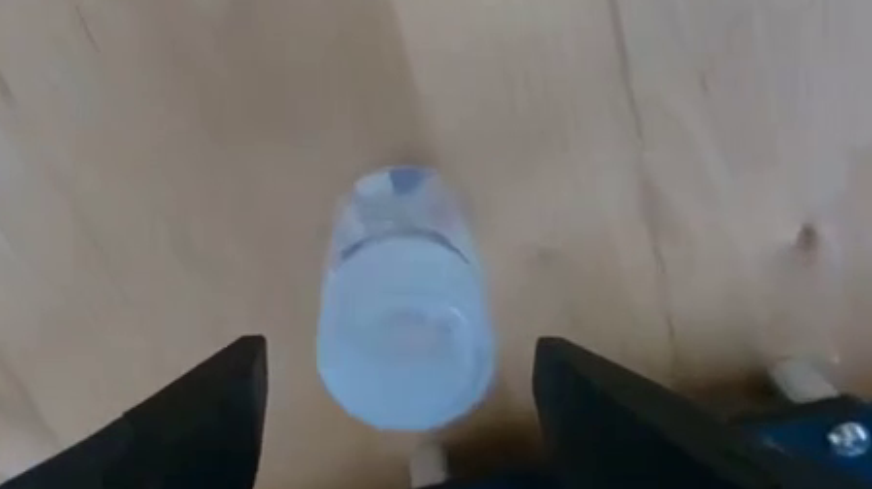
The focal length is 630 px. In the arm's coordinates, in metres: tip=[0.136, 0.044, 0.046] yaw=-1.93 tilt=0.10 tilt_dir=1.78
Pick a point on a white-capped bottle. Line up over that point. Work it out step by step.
White-capped bottle: pixel (402, 309)
Going straight down, the gripper lands at: (407, 359)
Error right in the image: about -0.001 m
Error up in the image: about 0.010 m
Image right, in the arm's axes = (cos(yaw), sin(yaw)) = (cos(-1.93), sin(-1.93)) = (-0.352, -0.936)
Image up, in the arm's axes = (-sin(yaw), cos(yaw)) = (0.936, -0.352)
Move = error right * image right + error up * image up = -0.001 * (-0.352, -0.936) + 0.010 * (0.936, -0.352) = (0.010, -0.003) m
New position = tip + move = (0.136, 0.044) + (0.010, -0.003) = (0.146, 0.041) m
Length of the move = sqrt(0.010^2 + (-0.003)^2) = 0.010 m
Lined up already (within 0.02 m)? 0.010 < 0.02, so yes
